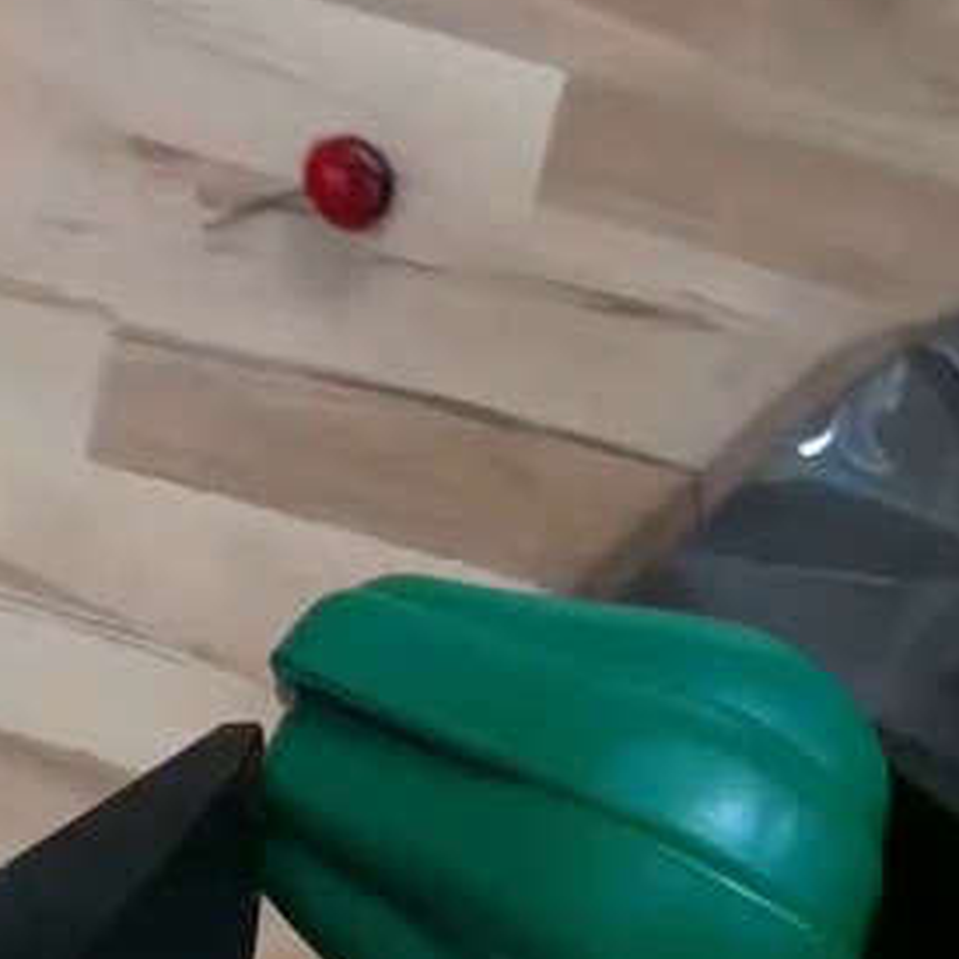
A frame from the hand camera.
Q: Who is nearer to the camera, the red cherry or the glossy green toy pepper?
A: glossy green toy pepper
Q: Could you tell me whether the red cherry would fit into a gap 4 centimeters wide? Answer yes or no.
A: Yes.
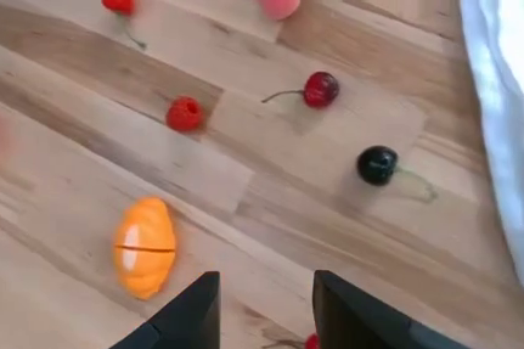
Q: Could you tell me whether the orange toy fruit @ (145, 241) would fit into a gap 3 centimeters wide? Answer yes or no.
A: No.
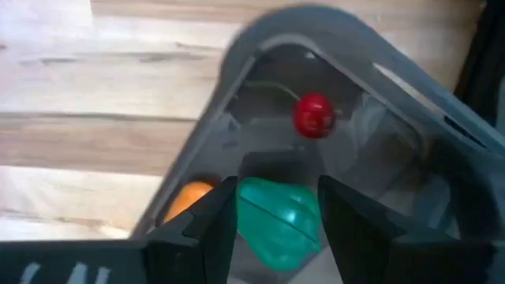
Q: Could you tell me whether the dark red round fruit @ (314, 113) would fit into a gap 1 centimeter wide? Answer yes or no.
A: No.
